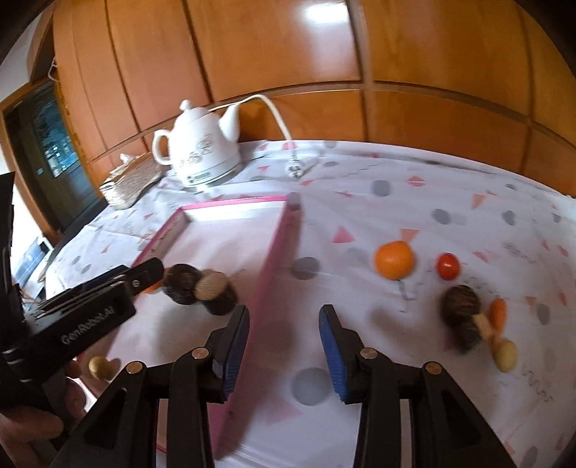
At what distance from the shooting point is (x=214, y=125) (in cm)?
39.8

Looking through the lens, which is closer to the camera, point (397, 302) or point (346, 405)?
point (346, 405)

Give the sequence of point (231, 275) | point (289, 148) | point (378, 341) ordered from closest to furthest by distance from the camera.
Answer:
point (378, 341) → point (231, 275) → point (289, 148)

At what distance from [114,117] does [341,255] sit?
0.999 m

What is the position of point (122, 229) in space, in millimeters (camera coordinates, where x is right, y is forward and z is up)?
(-377, 415, 18)

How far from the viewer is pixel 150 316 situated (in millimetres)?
208

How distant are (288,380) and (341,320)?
0.068 m

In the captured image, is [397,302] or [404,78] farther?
[404,78]

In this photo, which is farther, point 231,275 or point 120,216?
point 120,216

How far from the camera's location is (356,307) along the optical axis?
0.187m

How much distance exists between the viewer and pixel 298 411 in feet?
0.411

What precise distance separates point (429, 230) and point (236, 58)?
0.521 meters

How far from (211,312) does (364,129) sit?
441 mm

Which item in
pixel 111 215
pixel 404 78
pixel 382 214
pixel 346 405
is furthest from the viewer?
pixel 111 215

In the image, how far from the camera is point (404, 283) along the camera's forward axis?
0.198 meters

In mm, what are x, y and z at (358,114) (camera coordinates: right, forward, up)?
(146, 405, 249)

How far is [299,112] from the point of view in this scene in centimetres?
44.8

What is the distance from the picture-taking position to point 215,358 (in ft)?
0.227

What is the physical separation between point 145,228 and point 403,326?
444mm

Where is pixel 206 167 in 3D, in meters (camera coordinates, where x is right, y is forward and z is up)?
(-0.163, 0.420, 0.136)

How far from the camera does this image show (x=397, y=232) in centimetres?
25.2

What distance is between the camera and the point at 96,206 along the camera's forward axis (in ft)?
2.159

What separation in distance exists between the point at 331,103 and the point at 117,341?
0.539 m
